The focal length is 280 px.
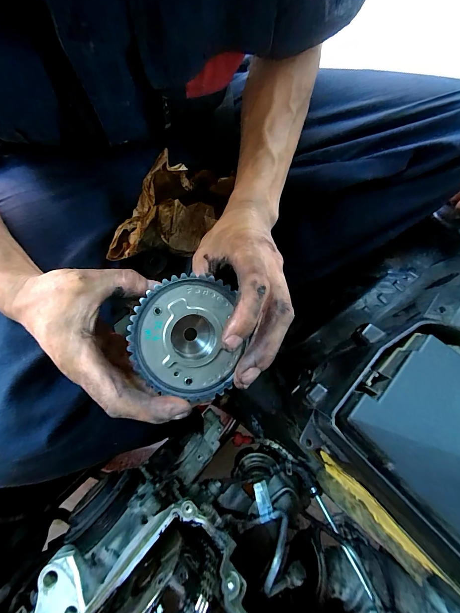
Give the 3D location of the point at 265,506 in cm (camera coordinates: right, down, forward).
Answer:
(4.4, 27.6, 42.8)

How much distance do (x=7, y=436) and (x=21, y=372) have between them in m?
0.049

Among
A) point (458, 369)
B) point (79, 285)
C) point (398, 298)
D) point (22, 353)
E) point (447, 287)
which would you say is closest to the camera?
point (79, 285)

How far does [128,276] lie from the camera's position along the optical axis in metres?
0.203

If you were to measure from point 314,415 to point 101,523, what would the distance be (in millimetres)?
450

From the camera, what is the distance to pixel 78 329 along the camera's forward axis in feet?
0.615

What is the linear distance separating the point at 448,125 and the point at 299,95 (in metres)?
0.151

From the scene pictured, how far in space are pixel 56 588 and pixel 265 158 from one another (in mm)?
458

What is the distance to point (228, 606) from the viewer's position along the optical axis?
0.955 feet

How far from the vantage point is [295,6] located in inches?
8.49

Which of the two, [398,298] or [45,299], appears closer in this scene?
[45,299]

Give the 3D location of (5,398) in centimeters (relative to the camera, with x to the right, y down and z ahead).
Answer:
(-18.8, 7.5, 22.1)

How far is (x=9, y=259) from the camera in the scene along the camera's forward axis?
0.736 feet

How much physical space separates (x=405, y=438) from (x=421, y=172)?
0.276 meters

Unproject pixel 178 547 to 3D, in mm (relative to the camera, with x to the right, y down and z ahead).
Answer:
(-51, 219, 276)

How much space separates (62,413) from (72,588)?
171mm

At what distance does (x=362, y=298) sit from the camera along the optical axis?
0.492m

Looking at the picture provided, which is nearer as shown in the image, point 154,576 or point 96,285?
point 96,285

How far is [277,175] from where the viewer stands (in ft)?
0.924

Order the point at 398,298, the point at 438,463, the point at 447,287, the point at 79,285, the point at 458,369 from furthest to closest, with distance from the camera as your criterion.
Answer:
the point at 398,298 → the point at 447,287 → the point at 458,369 → the point at 438,463 → the point at 79,285

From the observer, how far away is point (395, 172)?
0.323m

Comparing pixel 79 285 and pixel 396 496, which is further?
pixel 396 496

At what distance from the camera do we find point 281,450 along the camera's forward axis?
2.429 feet
